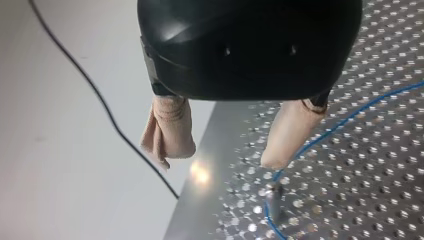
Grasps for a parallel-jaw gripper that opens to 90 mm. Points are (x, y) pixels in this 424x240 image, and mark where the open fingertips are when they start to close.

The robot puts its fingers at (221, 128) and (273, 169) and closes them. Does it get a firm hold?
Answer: No

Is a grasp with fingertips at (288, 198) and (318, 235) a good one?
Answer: No

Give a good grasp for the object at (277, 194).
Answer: [[253, 191], [297, 211]]

